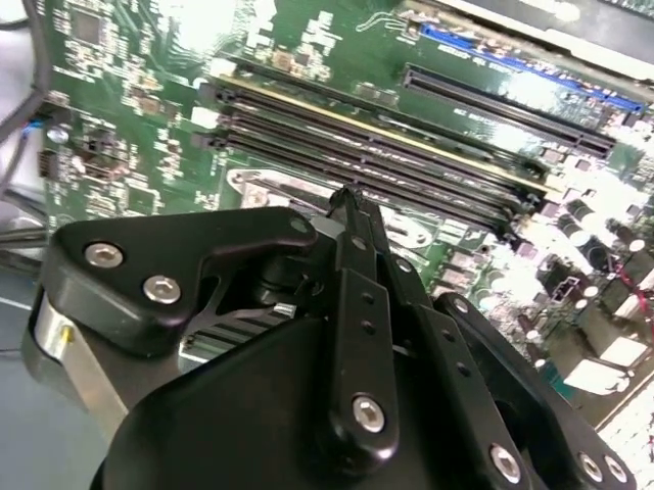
### Which one is closer to the lens, the spot at <556, 403> or the spot at <601, 350>, in this image?
The spot at <556, 403>

### Compute the depth of the spot at <408, 77> in camera coordinates. (Unit: inches)
6.2 in

### depth from camera for the spot at <434, 143>
(Unit: inches)
6.3 in

